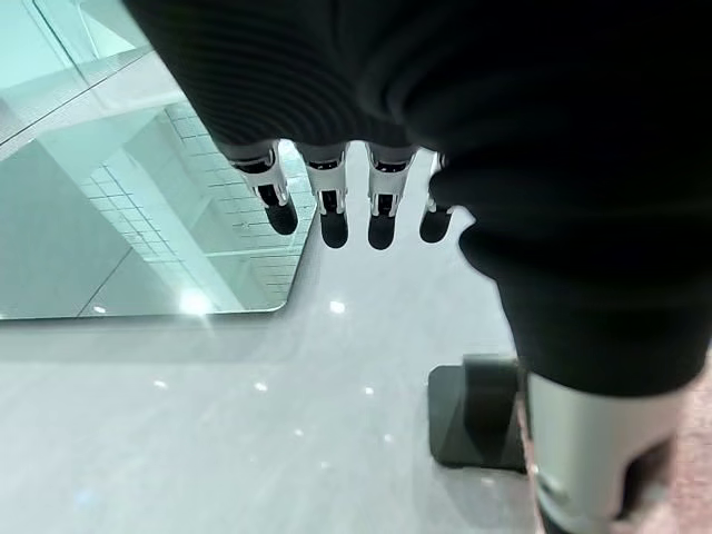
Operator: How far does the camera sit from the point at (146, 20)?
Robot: 0.064 m
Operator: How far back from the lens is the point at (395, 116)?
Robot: 0.065 m
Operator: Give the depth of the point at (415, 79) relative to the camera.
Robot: 0.053 m
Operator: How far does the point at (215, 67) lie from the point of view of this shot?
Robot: 0.070 m
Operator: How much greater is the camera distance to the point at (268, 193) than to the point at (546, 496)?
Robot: 0.064 m
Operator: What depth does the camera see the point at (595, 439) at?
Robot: 0.065 m
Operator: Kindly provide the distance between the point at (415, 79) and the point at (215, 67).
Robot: 0.043 m
